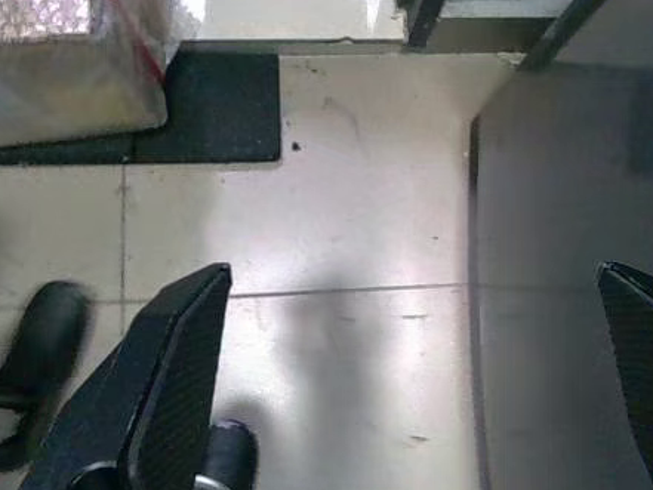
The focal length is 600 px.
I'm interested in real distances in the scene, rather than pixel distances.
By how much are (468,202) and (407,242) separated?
0.310ft

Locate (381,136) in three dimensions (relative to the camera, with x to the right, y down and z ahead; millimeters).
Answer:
(71, -140, 763)

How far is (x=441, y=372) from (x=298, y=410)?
0.578 feet

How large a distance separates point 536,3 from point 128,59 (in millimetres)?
438

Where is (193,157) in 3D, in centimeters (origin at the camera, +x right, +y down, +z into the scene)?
(-16.0, -10.6, 72.7)

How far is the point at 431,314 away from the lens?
28.96 inches

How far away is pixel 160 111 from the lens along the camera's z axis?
26.35 inches

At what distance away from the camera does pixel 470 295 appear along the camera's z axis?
29.26 inches

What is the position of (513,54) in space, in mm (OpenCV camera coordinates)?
(250, -256, 775)

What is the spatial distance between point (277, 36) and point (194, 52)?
0.346 feet

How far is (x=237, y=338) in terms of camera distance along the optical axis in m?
0.70

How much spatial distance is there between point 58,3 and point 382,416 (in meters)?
0.54

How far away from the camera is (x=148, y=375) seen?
0.08 metres

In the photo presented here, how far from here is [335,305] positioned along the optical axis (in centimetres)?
72.7

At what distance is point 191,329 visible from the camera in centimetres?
9.1

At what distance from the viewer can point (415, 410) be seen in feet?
2.35

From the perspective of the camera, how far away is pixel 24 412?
632 mm

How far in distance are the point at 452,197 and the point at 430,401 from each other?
254 millimetres
